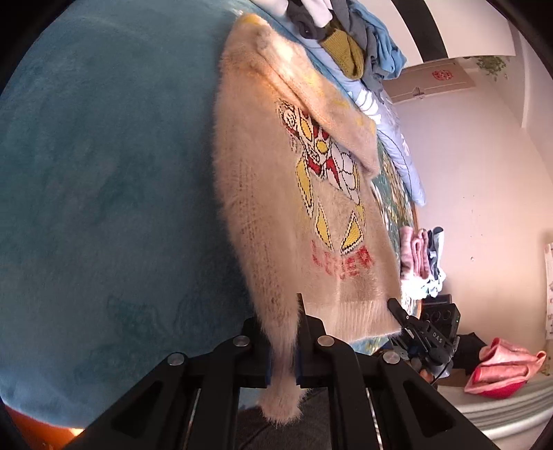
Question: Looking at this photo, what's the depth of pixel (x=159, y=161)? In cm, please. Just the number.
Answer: 11.3

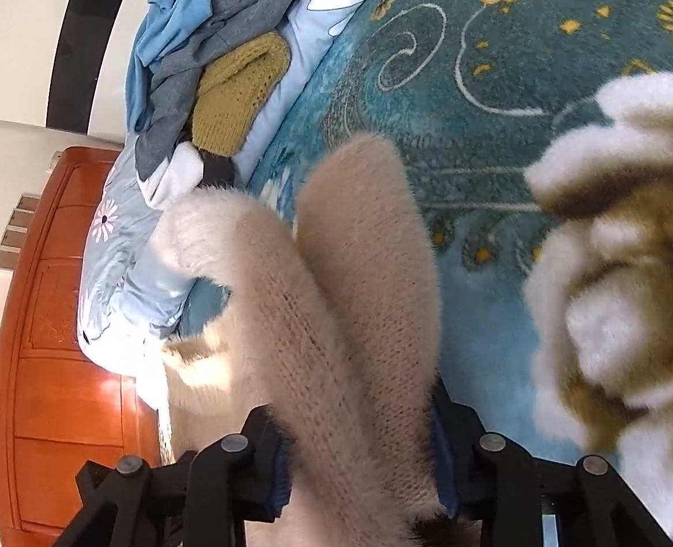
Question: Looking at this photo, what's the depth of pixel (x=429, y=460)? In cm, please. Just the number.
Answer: 8.9

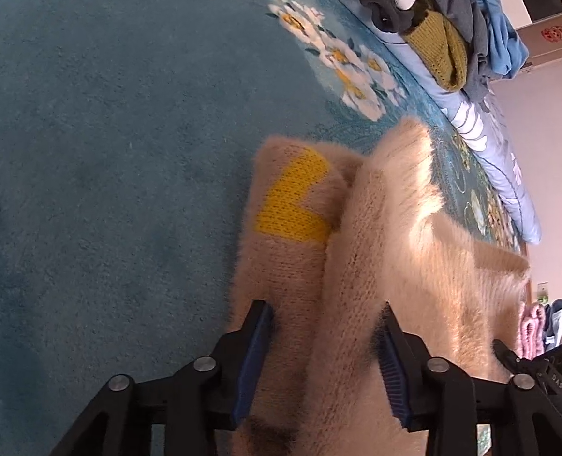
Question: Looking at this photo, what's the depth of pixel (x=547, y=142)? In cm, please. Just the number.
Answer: 167.1

